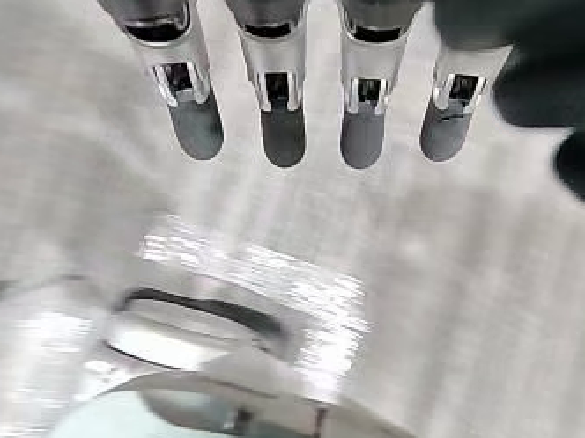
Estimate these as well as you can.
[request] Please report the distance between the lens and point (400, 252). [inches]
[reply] approximately 24.1 inches
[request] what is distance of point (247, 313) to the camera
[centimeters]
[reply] approximately 58.8 centimeters
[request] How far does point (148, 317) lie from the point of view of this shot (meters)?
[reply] approximately 0.574 meters
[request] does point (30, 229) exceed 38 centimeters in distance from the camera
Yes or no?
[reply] yes
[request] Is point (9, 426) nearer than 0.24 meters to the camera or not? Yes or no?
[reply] no
